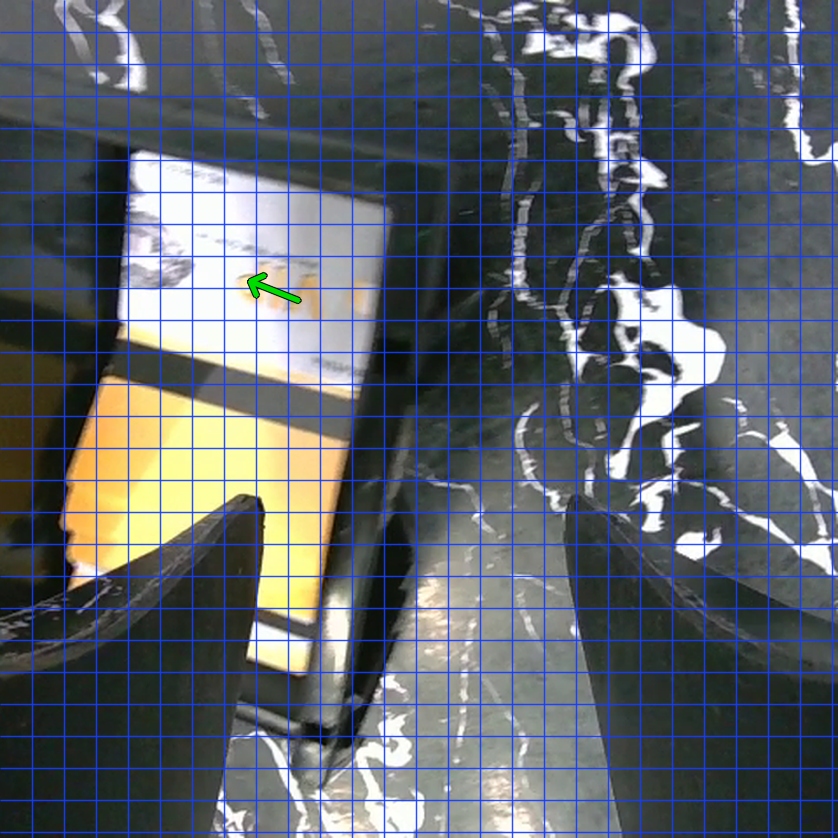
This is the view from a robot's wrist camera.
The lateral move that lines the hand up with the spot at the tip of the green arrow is 1.9in to the left.
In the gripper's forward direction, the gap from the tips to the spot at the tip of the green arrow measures 3.1in.
